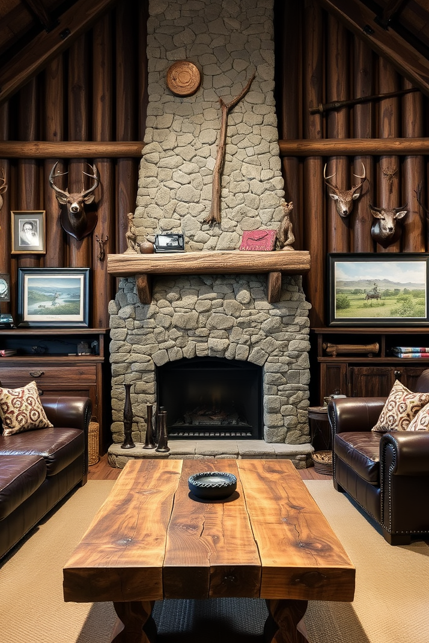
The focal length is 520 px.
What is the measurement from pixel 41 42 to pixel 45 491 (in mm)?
4689

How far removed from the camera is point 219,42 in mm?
5639

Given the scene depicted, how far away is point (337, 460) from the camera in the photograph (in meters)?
4.50

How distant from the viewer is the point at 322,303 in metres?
6.00

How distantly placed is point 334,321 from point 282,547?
401 cm

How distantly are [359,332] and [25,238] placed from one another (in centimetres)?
386

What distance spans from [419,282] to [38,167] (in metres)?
4.54

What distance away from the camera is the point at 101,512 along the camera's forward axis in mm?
2560

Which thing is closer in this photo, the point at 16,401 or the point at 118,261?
the point at 16,401

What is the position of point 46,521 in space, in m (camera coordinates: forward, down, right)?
(3.84, 1.45, -1.22)

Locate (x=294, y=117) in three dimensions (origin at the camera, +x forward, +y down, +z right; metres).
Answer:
(5.94, -2.33, 0.92)

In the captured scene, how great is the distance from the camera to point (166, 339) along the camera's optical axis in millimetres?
5535

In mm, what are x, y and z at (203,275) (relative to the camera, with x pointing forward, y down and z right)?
(5559, -489, -118)

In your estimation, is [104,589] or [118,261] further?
[118,261]

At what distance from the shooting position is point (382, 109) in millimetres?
5950

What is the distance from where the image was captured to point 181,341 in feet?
18.1

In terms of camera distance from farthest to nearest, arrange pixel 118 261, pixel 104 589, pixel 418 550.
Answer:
pixel 118 261, pixel 418 550, pixel 104 589

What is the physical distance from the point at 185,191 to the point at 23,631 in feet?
13.9

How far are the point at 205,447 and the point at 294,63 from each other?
437 cm

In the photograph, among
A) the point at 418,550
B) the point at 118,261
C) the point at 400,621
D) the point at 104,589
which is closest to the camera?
the point at 104,589

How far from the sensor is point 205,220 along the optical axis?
217 inches

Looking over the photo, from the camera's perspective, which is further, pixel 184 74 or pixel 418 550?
pixel 184 74

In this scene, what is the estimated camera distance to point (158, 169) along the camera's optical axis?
18.3ft
